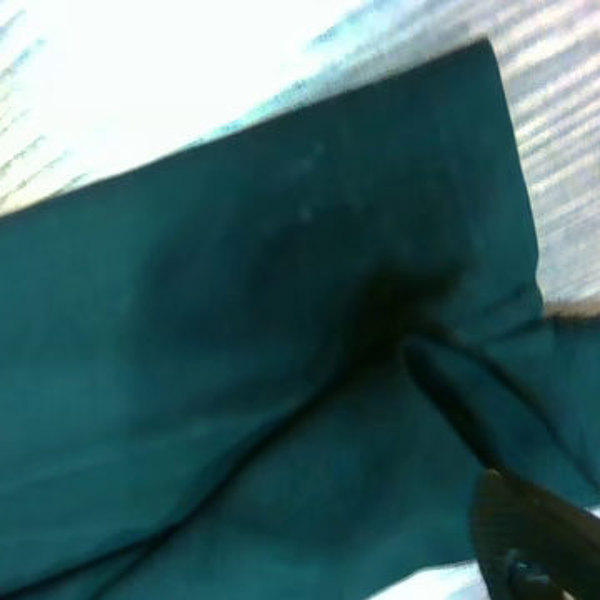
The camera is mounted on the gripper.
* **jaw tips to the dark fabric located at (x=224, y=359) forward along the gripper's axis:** 101mm
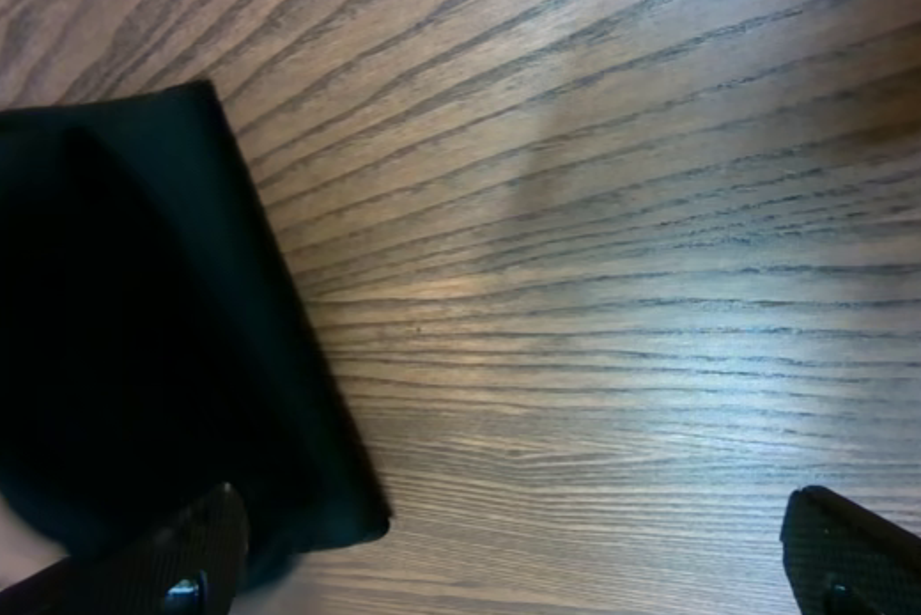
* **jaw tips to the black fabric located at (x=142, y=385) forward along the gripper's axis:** 138mm
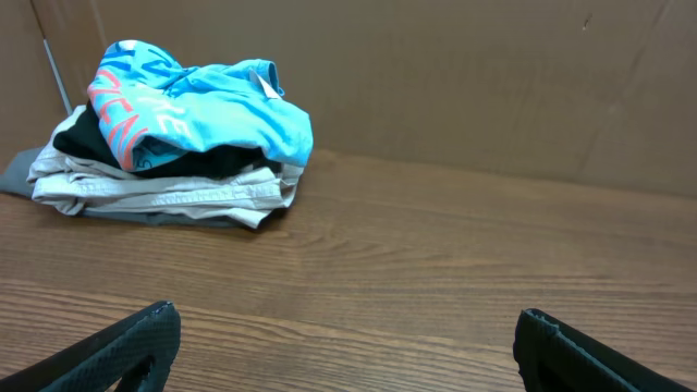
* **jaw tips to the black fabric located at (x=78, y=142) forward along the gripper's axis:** 253mm
